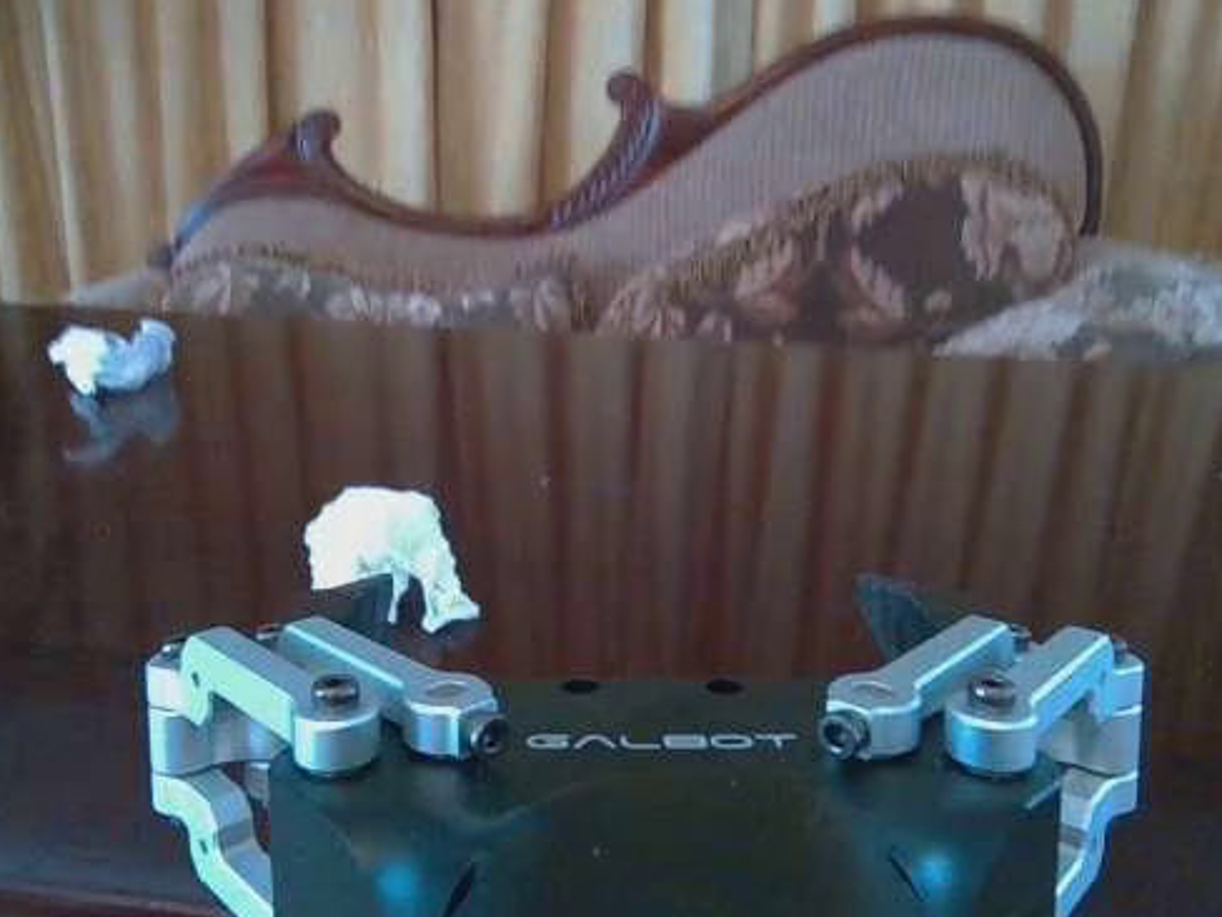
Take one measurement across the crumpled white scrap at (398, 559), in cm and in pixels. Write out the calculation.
Actual span ≈ 4.4 cm
Endpoints: (309, 559), (456, 559)
Span in pixels = 456 − 309 = 147 px
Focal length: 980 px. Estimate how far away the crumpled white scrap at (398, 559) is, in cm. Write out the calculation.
Distance from the camera = focal length × actual span ÷ span in pixels = 980 × 4.4 ÷ 147 = 29.3 cm
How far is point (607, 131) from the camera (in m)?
2.22
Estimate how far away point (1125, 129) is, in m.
2.14
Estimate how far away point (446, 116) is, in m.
2.30
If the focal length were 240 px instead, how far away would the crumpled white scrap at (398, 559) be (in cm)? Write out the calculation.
Distance from the camera = focal length × actual span ÷ span in pixels = 240 × 4.4 ÷ 147 = 7.2 cm
